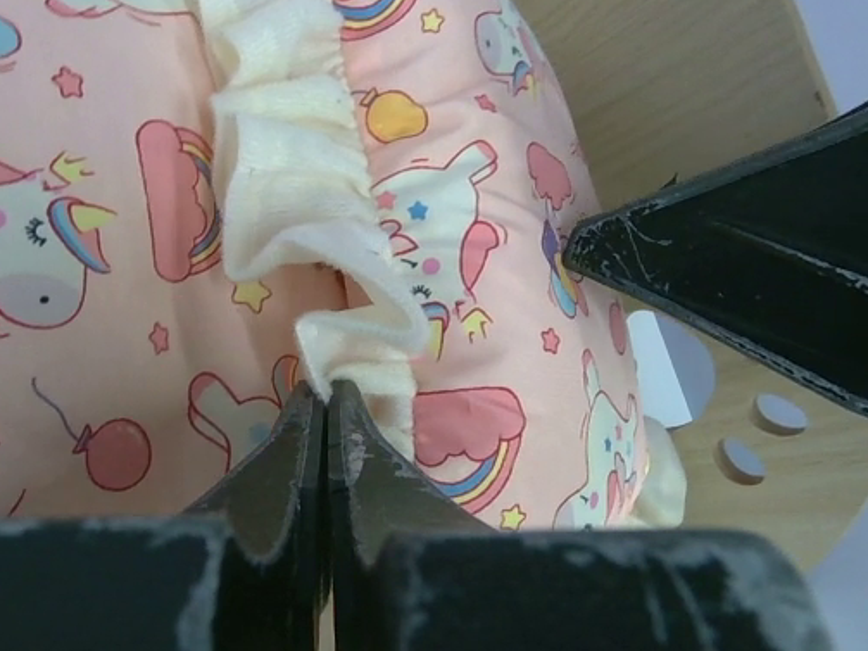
<question>How far apart are the jaw tips and the wooden board located at column 658, row 6? Answer in inches. Reply in plain English.</question>
<answer>Around 7.9 inches to the wooden board located at column 658, row 6.</answer>
